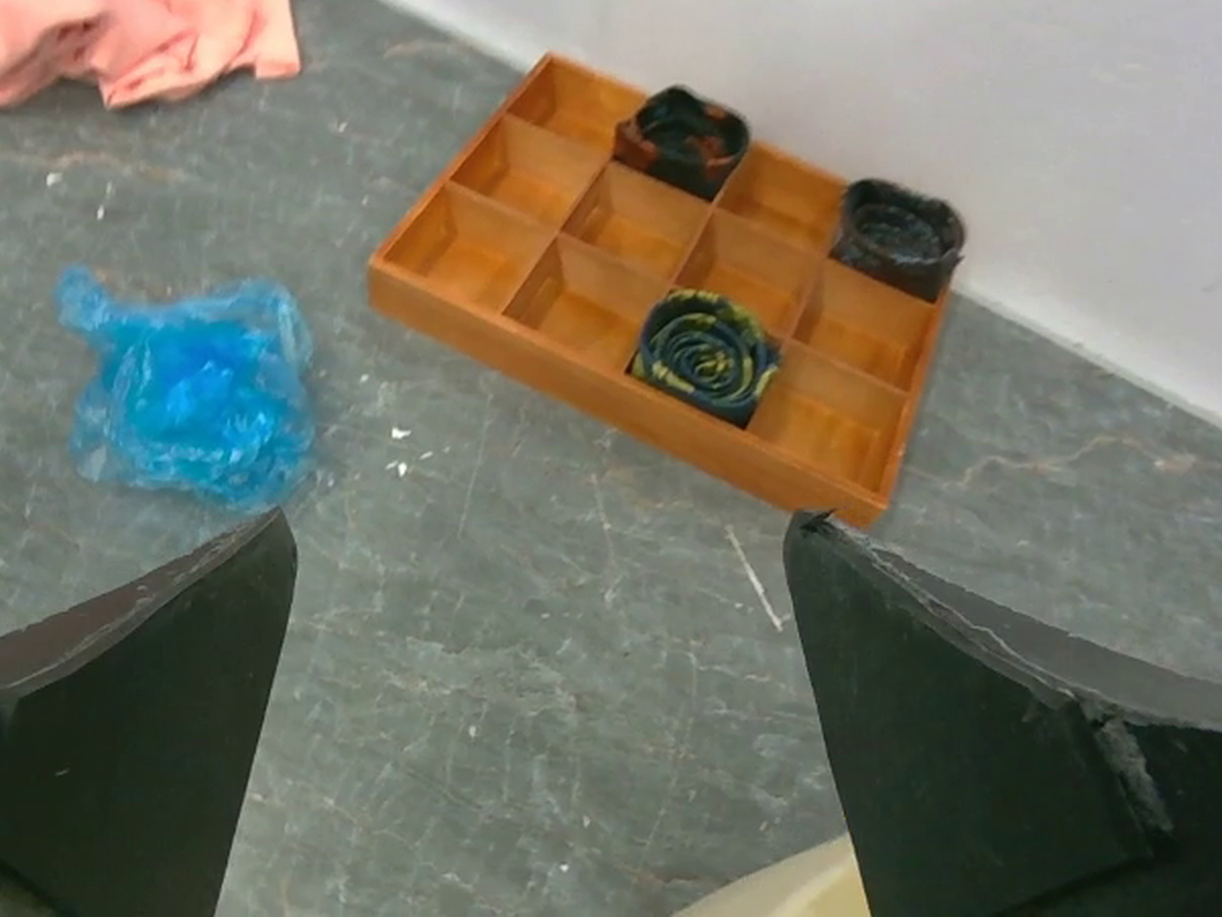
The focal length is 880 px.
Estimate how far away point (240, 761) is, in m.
0.124
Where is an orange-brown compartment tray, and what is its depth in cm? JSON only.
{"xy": [529, 261], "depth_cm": 61.1}
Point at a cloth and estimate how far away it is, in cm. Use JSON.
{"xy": [147, 17], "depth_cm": 62.9}
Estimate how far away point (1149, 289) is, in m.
0.624
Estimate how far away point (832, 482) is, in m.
0.511
